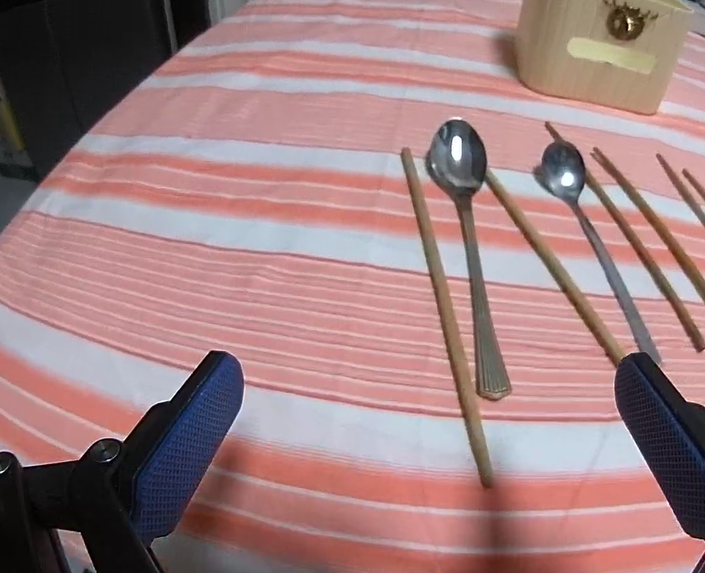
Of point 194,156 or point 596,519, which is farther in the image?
point 194,156

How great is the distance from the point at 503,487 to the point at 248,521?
0.109 meters

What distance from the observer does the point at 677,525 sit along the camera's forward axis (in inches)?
5.57

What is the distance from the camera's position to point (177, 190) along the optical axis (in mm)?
297

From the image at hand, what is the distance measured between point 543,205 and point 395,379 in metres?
0.164

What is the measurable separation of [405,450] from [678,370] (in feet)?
0.512

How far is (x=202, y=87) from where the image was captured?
0.389m

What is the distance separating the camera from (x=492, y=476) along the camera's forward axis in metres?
0.173

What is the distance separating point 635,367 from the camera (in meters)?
0.091

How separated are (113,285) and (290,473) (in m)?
0.157

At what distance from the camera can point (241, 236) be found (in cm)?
26.9

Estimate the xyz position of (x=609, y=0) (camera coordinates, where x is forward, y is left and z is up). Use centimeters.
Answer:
(28.0, -22.0, 25.1)

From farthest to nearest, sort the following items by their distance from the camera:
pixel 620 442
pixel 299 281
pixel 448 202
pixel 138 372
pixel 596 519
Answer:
1. pixel 448 202
2. pixel 299 281
3. pixel 138 372
4. pixel 620 442
5. pixel 596 519

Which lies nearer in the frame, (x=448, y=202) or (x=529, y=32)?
(x=448, y=202)

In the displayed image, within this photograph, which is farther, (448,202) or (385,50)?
(385,50)

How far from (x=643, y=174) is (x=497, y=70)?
7.71 inches

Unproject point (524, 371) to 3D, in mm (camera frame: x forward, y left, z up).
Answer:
(205, -83, -44)

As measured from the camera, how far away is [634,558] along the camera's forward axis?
137 mm

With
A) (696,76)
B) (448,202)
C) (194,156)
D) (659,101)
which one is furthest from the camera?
(696,76)

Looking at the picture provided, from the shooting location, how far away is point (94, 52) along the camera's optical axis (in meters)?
0.923

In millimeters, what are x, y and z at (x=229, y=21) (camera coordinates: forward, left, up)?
(509, 183, 349)

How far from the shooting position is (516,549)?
0.150 metres

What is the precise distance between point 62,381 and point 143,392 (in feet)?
0.184
